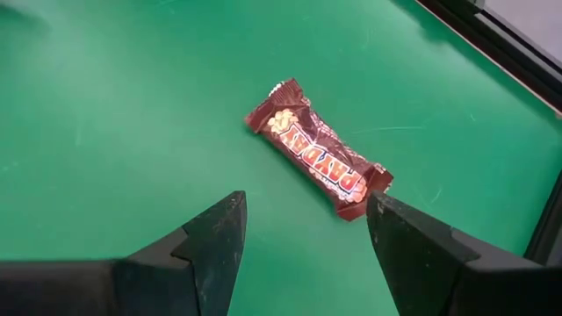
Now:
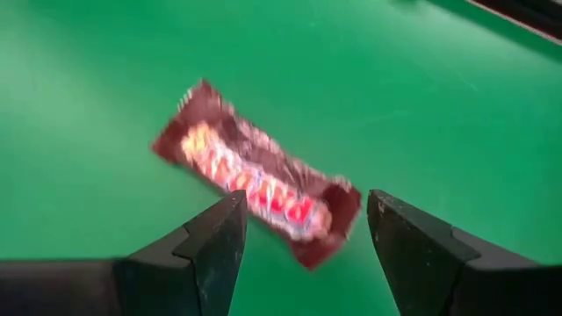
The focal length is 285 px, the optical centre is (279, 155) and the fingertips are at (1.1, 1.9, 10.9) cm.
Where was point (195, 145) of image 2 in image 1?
[280, 124]
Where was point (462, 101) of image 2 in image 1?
[461, 124]
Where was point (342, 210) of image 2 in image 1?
[376, 186]
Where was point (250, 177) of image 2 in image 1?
[318, 152]
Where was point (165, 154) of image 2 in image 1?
[255, 129]
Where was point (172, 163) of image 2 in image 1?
[260, 136]
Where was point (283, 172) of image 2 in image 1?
[340, 153]
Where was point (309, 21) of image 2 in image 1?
[362, 44]
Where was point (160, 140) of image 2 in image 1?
[252, 118]
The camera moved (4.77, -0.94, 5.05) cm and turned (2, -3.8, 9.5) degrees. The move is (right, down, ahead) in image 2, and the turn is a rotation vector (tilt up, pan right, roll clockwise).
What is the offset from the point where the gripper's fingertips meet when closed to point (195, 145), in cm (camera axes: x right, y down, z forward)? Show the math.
Match in image 1: (280, 124)
Lens distortion: small
With the camera's turn undone = (280, 124) rotated by (-2, 3.8, -9.5) degrees = (295, 133)
Shift in x = 295 - 195 = 100 px
Pixels from centre = 295 - 279 = 16 px
Depth = (focal length * move right - pixels from centre * move ahead) / shift = (285 * 4.77 - 16 * 5.05) / 100 = (1359.45 - 80.8) / 100 = 1278.65 / 100 = 12.8 cm
Right of the camera = (x - centre x) * depth / focal length = (195 - 279) * 12.8 / 285 = -3.8 cm
Down from the camera = (y - centre y) * depth / focal length = (145 - 155) * 12.8 / 285 = -0.4 cm
From the fingertips = (right, down, depth) - fingertips = (-3.8, -0.4, 12.8) - (1.1, 1.9, 10.9) = (-4.9, -2.3, 1.9) cm
Between the fingers? no
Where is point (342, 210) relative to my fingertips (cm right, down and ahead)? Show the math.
Match in image 1: (376, 186)
Lens distortion: small
With the camera's turn undone = (376, 186) rotated by (-2, 3.8, -9.5) degrees = (403, 178)
Shift in x = 403 - 342 = 61 px
Pixels from centre = 403 - 279 = 124 px
Depth = (focal length * move right - pixels from centre * move ahead) / shift = (285 * 4.77 - 124 * 5.05) / 61 = (1359.45 - 626.2) / 61 = 733.25 / 61 = 12.0 cm
Right of the camera = (x - centre x) * depth / focal length = (342 - 279) * 12.0 / 285 = 2.7 cm
Down from the camera = (y - centre y) * depth / focal length = (210 - 155) * 12.0 / 285 = 2.3 cm
From the fingertips = (right, down, depth) - fingertips = (2.7, 2.3, 12.0) - (1.1, 1.9, 10.9) = (1.6, 0.4, 1.1) cm
Between the fingers? maybe
